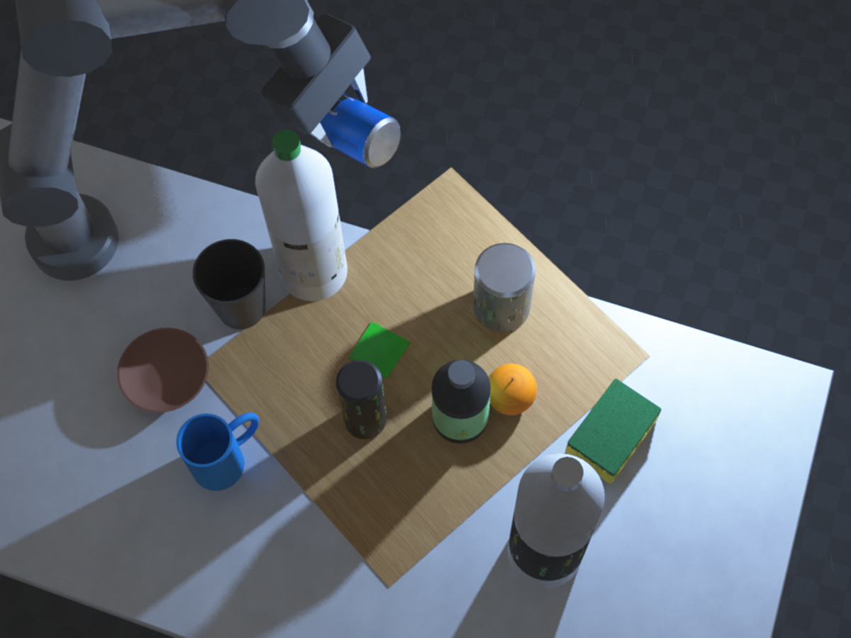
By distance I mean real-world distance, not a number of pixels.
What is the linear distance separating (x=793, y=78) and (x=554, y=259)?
2.087 feet

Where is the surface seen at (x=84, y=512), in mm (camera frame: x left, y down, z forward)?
(411, 233, 1504)

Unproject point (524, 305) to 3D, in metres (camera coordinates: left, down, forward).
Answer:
(-0.122, -0.016, 1.540)

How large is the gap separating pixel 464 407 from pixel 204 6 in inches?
20.66

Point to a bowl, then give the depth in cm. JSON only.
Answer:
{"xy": [162, 370], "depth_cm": 157.3}

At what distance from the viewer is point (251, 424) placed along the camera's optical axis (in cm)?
150.2

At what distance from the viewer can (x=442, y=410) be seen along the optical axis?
56.88 inches

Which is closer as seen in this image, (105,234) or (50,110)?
(50,110)

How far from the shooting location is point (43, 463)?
1531 millimetres

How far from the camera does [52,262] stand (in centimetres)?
160.6

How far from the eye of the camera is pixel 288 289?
1.610m

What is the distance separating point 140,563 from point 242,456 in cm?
17.3

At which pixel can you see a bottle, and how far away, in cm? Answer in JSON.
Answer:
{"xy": [460, 401], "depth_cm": 142.9}

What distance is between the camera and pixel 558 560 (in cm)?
133.2

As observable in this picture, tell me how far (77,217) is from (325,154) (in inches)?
36.18

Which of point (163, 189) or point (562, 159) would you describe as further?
point (562, 159)

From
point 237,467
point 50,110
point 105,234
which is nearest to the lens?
point 50,110

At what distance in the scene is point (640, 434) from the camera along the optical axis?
4.897 ft

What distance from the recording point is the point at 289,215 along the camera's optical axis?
55.46 inches
